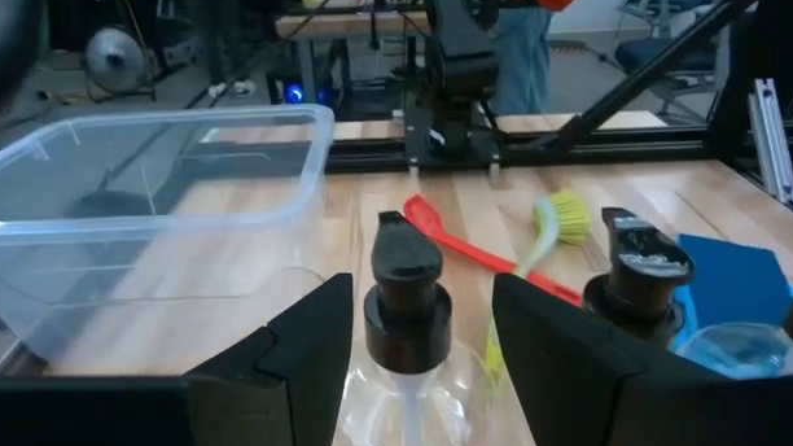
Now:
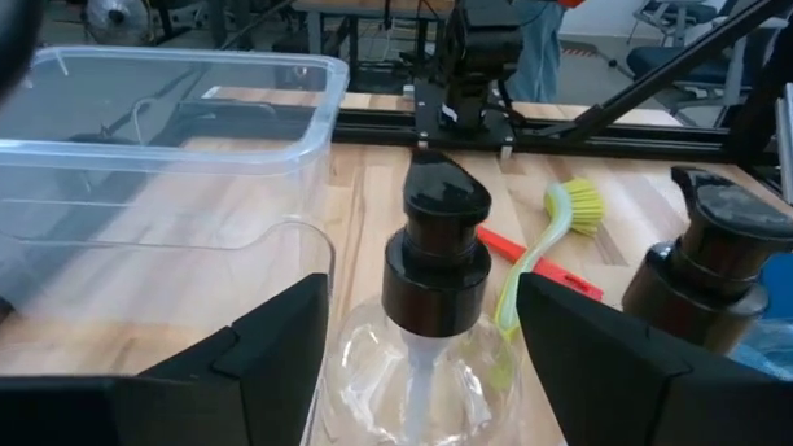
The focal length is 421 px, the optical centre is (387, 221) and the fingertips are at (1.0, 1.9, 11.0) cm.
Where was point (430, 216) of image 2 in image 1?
[394, 280]
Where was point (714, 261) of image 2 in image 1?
[632, 295]
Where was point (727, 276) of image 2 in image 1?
[644, 306]
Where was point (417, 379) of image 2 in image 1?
[406, 410]
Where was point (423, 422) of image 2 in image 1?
[412, 445]
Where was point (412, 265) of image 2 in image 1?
[387, 318]
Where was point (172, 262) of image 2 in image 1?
[184, 311]
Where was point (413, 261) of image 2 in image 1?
[387, 314]
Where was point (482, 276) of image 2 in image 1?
[447, 317]
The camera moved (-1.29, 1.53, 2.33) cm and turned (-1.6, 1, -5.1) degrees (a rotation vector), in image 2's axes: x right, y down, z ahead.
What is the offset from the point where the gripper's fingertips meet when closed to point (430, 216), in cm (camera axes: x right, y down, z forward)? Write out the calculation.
In image 1: (394, 280)
Lens distortion: small
Without the rotation = (394, 280) rotated by (1.6, -1, 5.1) degrees = (382, 268)
Parallax in y = 268 − 216 = 52 px
Pixels from centre = 268 − 221 = 47 px
Depth = (focal length × move down − pixels from centre × move ahead) ÷ parallax = (421 × 1.53 − 47 × 2.33) ÷ 52 = (644.13 − 109.51) ÷ 52 = 534.62 ÷ 52 = 10.3 cm
Right of the camera = (x − centre x) × depth ÷ focal length = (430 − 387) × 10.3 ÷ 421 = 1.1 cm
Down from the camera = (y − centre y) × depth ÷ focal length = (216 − 221) × 10.3 ÷ 421 = -0.1 cm
Offset = (right, down, depth) − fingertips = (1.1, -0.1, 10.3) − (1.0, 1.9, 11.0) = (0.1, -2.0, -0.7) cm
Would the fingertips close on that exact spot? no
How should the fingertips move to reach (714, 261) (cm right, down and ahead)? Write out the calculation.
In image 1: (632, 295)
Lens distortion: small
Without the rotation = (632, 295) rotated by (1.6, -1, 5.1) degrees = (614, 303)
Parallax in x = 614 − 714 = -100 px
Pixels from centre = 614 − 387 = 227 px
Depth = (focal length × move right − pixels from centre × move ahead) ÷ parallax = (421 × (-1.29) − 227 × 2.33) ÷ (-100) = (-543.09 − 528.91) ÷ (-100) = -1072 ÷ (-100) = 10.7 cm
Right of the camera = (x − centre x) × depth ÷ focal length = (714 − 387) × 10.7 ÷ 421 = 8.3 cm
Down from the camera = (y − centre y) × depth ÷ focal length = (261 − 221) × 10.7 ÷ 421 = 1.0 cm
Offset = (right, down, depth) − fingertips = (8.3, 1.0, 10.7) − (1.0, 1.9, 11.0) = (7.3, -0.9, -0.3) cm
Would the fingertips close on that exact spot? no
